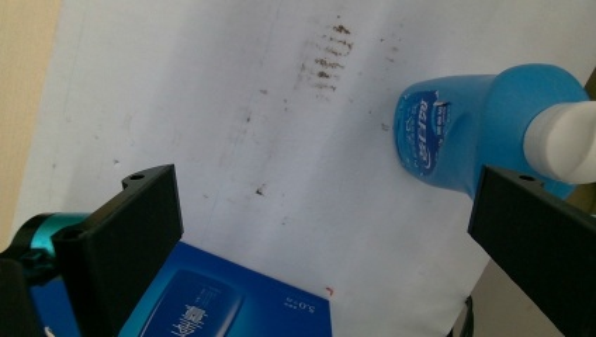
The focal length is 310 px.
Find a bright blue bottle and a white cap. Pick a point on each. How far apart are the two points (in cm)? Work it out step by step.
Bright blue bottle: pixel (464, 115), depth ≈ 16.6 cm
White cap: pixel (560, 138), depth ≈ 11.6 cm
Offset in the image plane ≈ 2.0 cm
Depth offset = 16.6 − 11.6 = 5.0 cm
Distance = √(offset in the image plane² + depth offset²) = √(2.0² + 5.0²) = 5.4 cm
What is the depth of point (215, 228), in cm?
33.1
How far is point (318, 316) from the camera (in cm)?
30.7
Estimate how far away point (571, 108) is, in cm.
11.6
